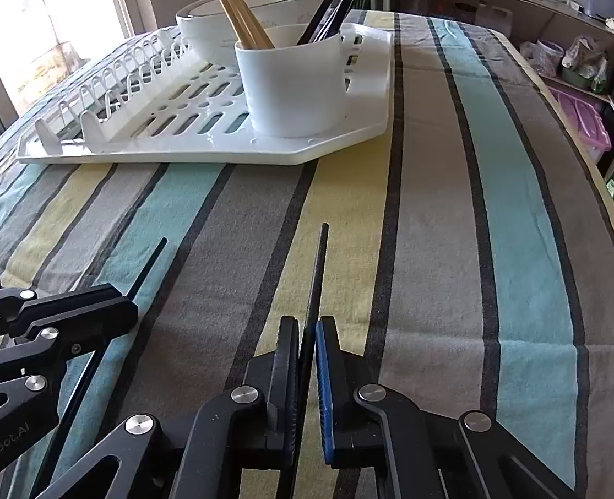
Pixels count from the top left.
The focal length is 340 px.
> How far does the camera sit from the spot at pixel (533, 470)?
0.048 meters
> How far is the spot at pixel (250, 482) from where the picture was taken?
0.104 meters
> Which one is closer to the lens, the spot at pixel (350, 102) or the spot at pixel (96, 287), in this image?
The spot at pixel (96, 287)
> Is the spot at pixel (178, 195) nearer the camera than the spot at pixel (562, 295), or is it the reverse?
The spot at pixel (562, 295)
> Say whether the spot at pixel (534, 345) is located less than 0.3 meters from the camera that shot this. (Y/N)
Y
